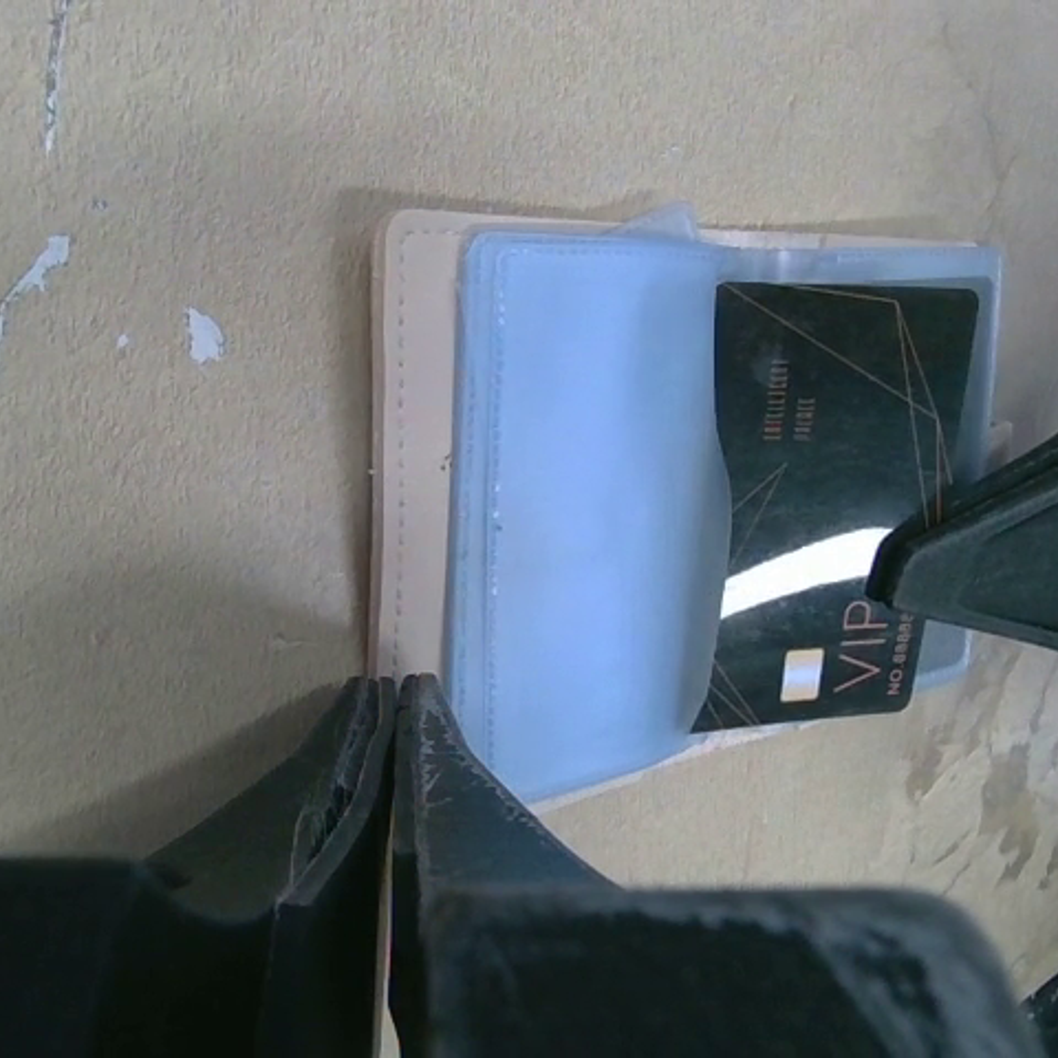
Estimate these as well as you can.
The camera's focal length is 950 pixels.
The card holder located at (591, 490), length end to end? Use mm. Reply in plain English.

Probably 94 mm.

